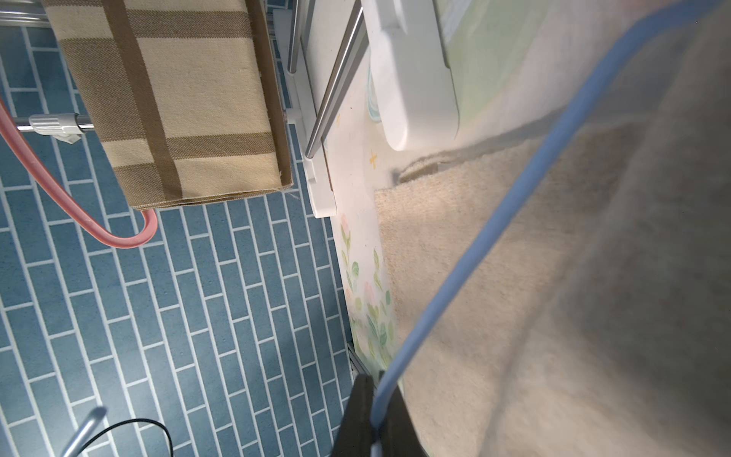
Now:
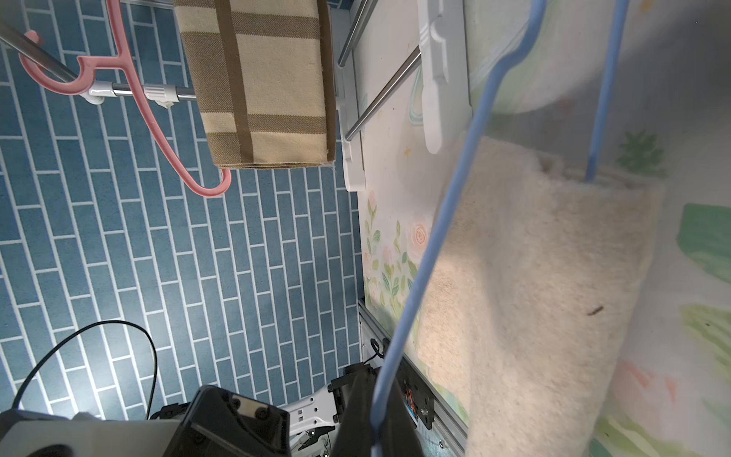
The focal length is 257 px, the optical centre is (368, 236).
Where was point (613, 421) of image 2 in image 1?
out of view
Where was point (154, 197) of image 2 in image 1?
[73, 254]
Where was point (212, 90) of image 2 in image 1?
[112, 112]
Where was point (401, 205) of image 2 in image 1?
[375, 230]
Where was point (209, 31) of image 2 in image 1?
[97, 36]
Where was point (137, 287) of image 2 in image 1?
[56, 372]
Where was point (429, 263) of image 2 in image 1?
moved
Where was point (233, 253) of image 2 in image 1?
[184, 309]
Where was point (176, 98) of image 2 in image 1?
[78, 130]
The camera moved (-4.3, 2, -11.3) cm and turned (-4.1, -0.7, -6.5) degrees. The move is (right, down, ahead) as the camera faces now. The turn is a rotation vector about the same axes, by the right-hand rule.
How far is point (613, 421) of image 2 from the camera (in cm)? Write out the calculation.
In image 1: out of view, so can't triangulate
Depth by eye ~ 18.7 cm
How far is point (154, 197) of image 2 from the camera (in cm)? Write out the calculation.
In image 1: (73, 254)
Lens distortion: small
Corrected for the turn = (73, 254) rotated by (4.1, 0.7, 6.5) degrees = (80, 203)
Disparity in x = 80 - 154 = -74 px
Pixels from centre = 80 - 368 = -288 px
Depth = (focal length * move right - pixels from centre * move ahead) / disparity = (257 * (-4.3) - (-288) * (-11.3)) / (-74) = (-1105.1 - 3254.4) / (-74) = -4359.5 / (-74) = 58.9 cm
